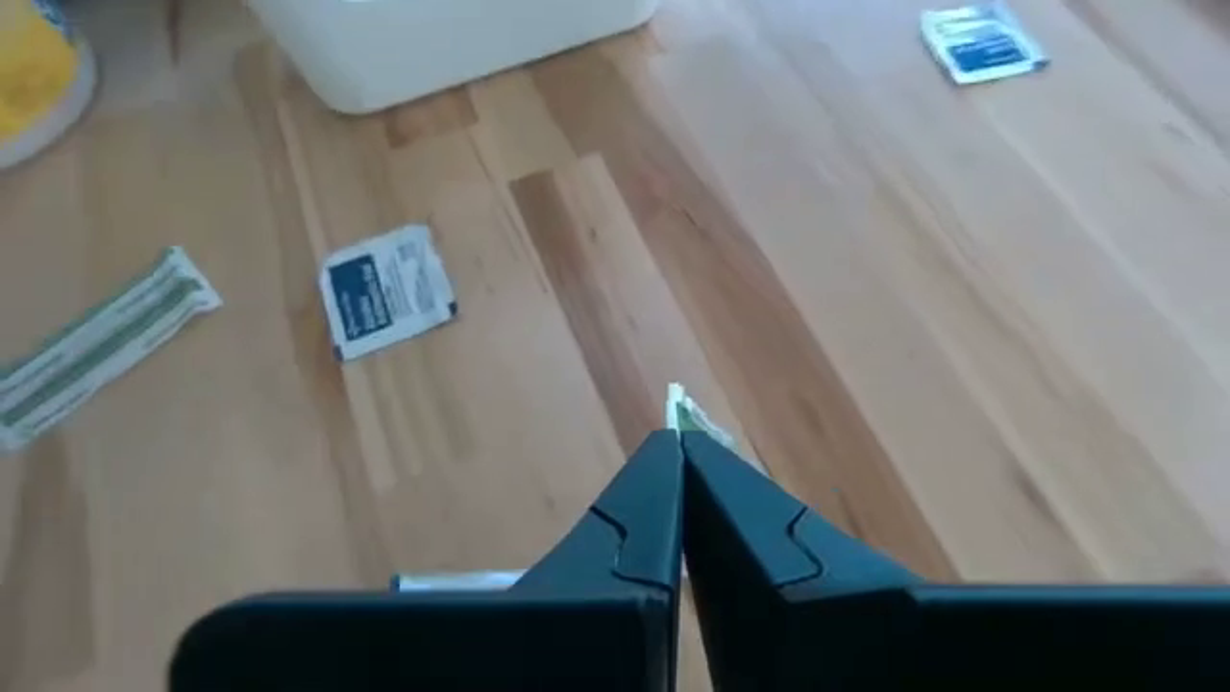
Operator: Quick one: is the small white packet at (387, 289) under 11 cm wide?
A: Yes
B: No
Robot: A
